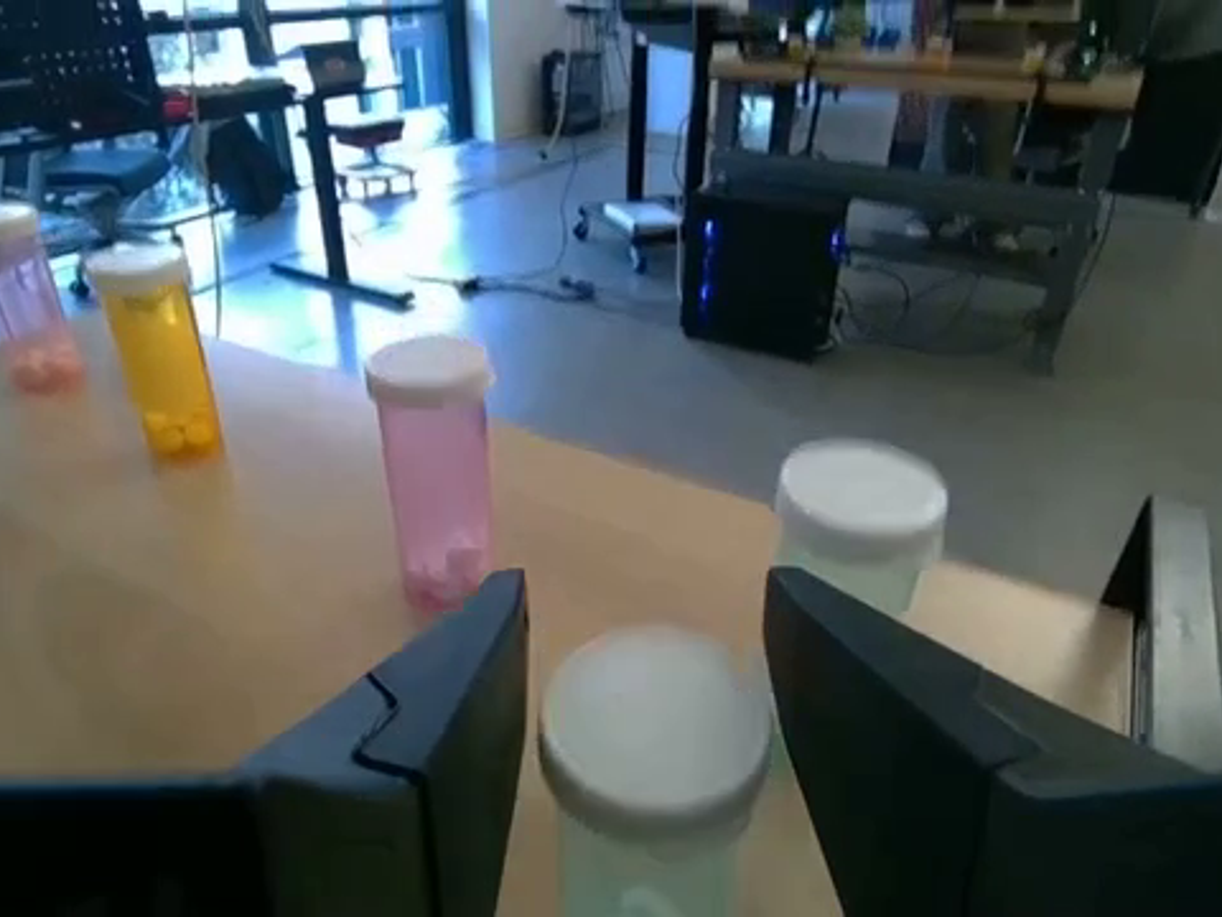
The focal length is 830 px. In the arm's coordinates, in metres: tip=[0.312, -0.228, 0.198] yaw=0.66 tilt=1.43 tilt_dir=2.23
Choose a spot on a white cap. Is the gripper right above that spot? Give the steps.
White cap: pixel (650, 727)
Spot straight below the gripper: (651, 885)
Offset right in the picture ~ -0.003 m
Offset up in the picture ~ -0.023 m (measured in the arm's xy plane; from this camera angle, the point appears above the landing spot)
Picture right, in the arm's axes = (cos(yaw), sin(yaw)) = (cos(0.66), sin(0.66)) = (0.790, 0.613)
Picture up, in the arm's axes = (-sin(yaw), cos(yaw)) = (-0.613, 0.790)
Move = offset right * picture right + offset up * picture up = -0.003 * (0.790, 0.613) + (-0.023) * (-0.613, 0.790) = (0.012, -0.020) m
Target = tip + move = (0.312, -0.228) + (0.012, -0.020) = (0.324, -0.248) m
Distance to move = sqrt(0.012**2 + (-0.020)**2) = 0.023 m
Lined up (within 0.02 m)? 0.023 >= 0.02, so no
